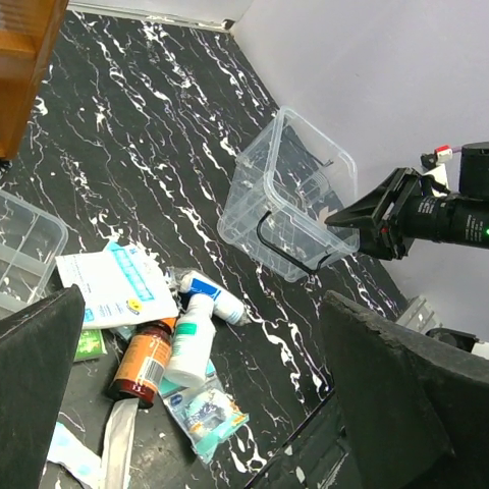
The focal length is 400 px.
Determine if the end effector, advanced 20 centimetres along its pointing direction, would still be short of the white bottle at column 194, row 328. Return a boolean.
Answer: false
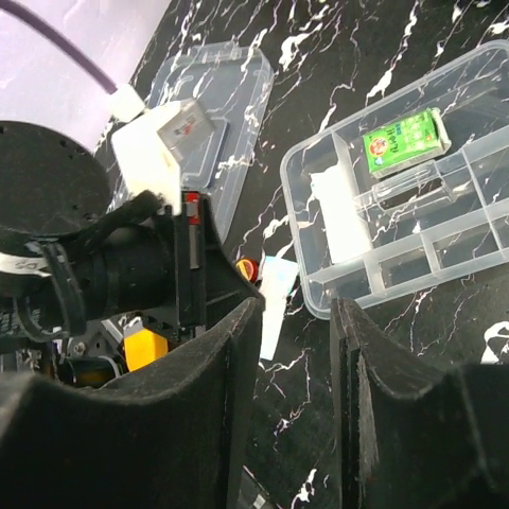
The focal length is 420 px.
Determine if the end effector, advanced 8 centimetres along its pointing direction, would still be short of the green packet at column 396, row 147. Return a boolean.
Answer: true
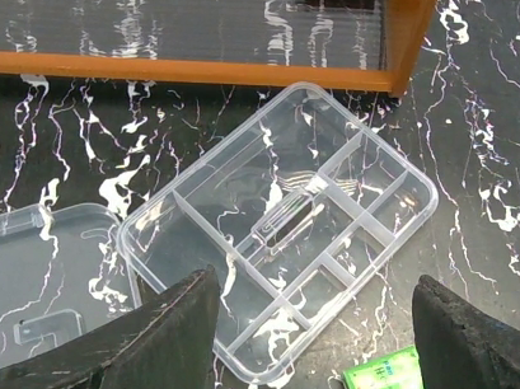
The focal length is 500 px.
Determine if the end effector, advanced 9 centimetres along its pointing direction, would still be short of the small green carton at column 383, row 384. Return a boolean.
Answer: false
